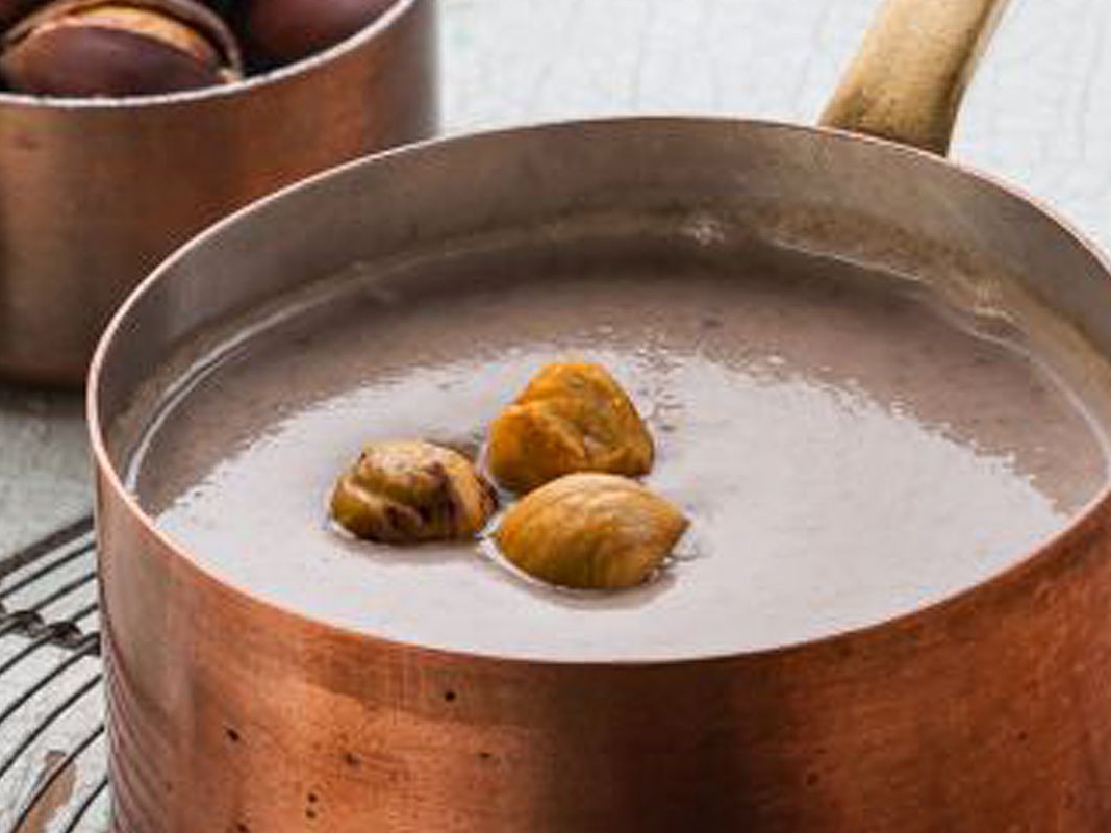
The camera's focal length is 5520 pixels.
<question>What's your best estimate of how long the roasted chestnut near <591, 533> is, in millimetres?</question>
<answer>28 millimetres</answer>
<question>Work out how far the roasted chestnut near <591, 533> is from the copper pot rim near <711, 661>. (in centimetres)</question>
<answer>5.3 centimetres</answer>
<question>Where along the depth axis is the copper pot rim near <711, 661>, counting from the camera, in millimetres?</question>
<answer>774 millimetres</answer>
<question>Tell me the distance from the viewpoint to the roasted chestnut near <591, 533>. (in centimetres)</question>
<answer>82.2 centimetres</answer>
